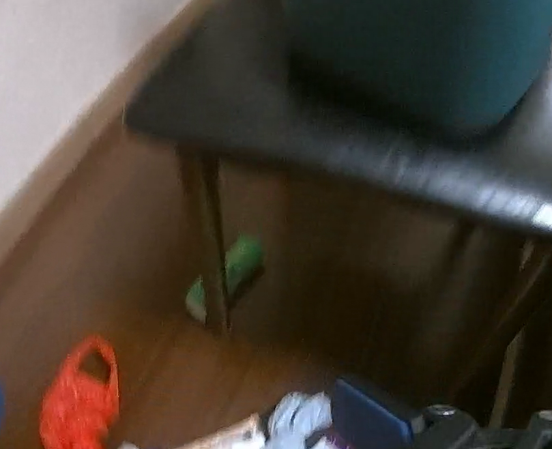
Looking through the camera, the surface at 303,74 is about 41.7 cm away.
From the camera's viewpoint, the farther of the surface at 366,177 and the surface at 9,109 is the surface at 9,109.
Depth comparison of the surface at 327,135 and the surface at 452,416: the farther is the surface at 327,135.
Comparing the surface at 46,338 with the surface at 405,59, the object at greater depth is the surface at 46,338.
